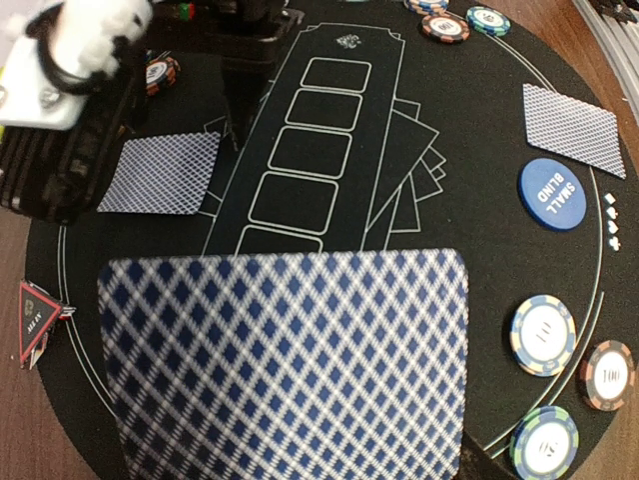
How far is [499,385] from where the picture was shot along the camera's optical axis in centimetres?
14.4

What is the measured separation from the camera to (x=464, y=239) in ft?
0.559

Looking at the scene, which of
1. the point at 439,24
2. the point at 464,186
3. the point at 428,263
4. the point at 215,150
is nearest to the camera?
the point at 428,263

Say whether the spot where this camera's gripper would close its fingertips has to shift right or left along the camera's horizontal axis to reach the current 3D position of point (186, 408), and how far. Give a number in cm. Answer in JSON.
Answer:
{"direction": "left", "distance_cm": 2.2}

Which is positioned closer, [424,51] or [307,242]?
[307,242]

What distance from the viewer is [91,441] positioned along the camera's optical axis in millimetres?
149

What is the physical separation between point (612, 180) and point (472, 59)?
13.7 centimetres

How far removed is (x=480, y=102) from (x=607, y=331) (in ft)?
0.551

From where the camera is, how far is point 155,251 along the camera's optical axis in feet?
0.608

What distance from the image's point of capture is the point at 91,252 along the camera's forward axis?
19.0 cm

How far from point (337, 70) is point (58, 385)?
0.964 ft

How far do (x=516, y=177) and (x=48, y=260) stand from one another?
1.081 ft

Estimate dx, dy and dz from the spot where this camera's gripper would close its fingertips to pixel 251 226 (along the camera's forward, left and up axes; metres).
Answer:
(0.091, 0.044, 0.066)

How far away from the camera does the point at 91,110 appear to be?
0.068 meters

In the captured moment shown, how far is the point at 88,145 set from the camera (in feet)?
0.237

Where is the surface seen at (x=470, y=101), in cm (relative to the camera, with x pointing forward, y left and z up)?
(20.1, -9.7, 10.2)

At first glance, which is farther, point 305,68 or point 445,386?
point 305,68

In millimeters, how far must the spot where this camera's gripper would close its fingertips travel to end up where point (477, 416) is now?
91

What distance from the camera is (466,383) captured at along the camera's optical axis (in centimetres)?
14.7

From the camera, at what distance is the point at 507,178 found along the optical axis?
18.0 cm

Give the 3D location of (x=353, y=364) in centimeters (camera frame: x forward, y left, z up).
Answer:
(5.0, -0.4, -1.8)

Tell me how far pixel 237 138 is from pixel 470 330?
156mm

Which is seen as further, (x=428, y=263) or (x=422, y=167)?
(x=422, y=167)

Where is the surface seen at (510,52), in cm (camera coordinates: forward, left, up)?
(21.7, -15.0, 16.3)

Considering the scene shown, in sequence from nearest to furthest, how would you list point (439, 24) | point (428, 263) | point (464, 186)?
point (428, 263) → point (464, 186) → point (439, 24)

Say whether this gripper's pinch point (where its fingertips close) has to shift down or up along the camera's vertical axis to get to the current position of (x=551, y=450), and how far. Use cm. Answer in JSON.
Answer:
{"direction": "down", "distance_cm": 4.8}

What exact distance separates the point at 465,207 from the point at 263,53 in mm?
131
